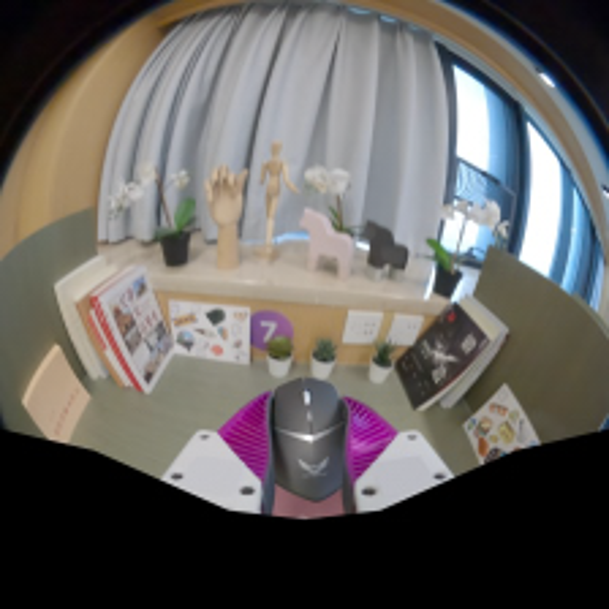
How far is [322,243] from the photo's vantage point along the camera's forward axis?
22.24 inches

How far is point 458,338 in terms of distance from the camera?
47.2 centimetres

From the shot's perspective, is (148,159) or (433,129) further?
(433,129)

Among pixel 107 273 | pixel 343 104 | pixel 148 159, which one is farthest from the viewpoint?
pixel 343 104

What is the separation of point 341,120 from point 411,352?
80.7cm

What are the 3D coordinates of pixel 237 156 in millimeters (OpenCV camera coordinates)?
(-226, -496, 666)

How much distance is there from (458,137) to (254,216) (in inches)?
40.96

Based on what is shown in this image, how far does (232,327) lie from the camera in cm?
54.8

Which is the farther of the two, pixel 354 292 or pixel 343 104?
pixel 343 104

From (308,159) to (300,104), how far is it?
22.8 cm

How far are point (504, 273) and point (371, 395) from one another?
17.73 inches

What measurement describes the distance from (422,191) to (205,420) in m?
1.011

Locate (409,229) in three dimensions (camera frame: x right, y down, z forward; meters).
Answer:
(0.398, -0.283, 0.818)

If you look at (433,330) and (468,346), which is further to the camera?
(433,330)

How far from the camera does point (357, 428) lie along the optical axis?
0.105 meters

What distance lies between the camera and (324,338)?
57.8 cm

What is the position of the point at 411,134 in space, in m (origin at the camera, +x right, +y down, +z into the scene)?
(0.393, -0.622, 0.637)

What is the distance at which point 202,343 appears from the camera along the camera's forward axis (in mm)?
558

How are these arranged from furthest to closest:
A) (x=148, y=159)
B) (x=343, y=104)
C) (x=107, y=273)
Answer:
(x=343, y=104) > (x=148, y=159) > (x=107, y=273)

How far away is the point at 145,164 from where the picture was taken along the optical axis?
1.210 feet

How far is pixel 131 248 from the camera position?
0.663 meters

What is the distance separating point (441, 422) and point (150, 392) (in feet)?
2.260

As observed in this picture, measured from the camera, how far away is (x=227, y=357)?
1.875 ft
